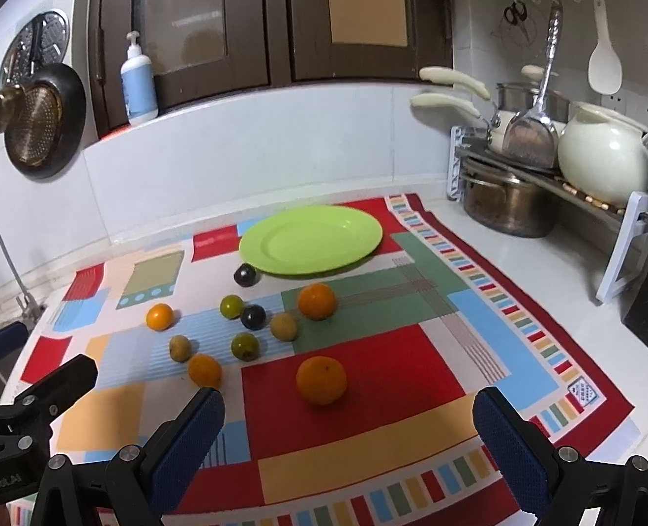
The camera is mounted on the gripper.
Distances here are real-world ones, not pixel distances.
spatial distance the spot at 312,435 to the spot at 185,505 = 11.9 centimeters
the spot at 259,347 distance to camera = 27.9 centimeters
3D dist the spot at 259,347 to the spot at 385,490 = 17.3 centimeters
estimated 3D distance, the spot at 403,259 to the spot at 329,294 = 15.2 centimeters
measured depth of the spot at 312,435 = 20.5 centimeters
